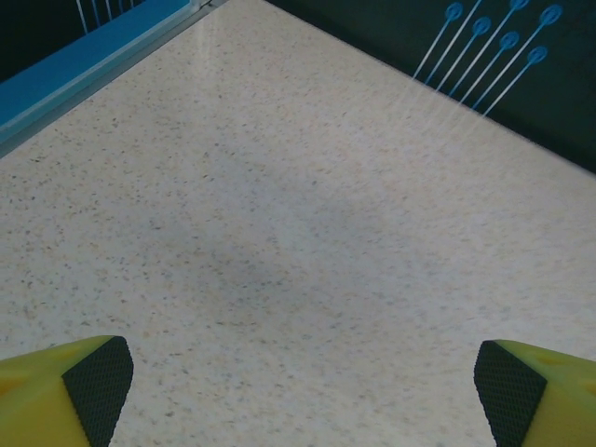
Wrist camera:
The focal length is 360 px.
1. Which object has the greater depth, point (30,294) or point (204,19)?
point (204,19)
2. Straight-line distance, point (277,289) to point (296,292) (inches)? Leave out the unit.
0.6
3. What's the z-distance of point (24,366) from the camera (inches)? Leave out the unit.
2.9
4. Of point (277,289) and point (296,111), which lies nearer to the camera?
point (277,289)
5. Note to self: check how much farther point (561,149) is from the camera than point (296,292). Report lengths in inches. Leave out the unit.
8.2
